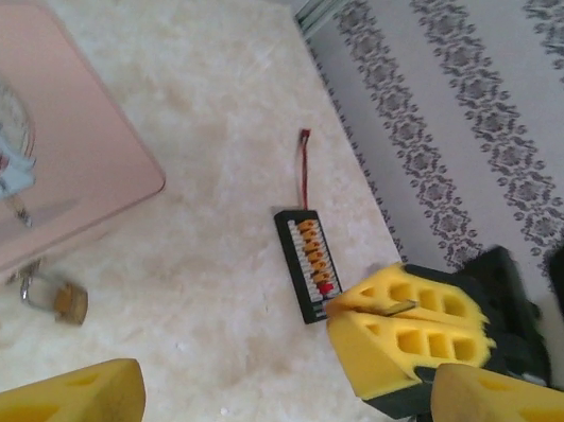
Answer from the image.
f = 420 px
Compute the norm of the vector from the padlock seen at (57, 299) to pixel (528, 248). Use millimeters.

642 mm

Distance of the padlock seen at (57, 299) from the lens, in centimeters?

31.0 cm

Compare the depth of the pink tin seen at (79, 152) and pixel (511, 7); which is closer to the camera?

the pink tin seen at (79, 152)

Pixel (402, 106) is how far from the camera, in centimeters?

75.1 cm

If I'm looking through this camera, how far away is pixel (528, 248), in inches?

25.2 in

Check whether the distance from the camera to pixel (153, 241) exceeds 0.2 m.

yep

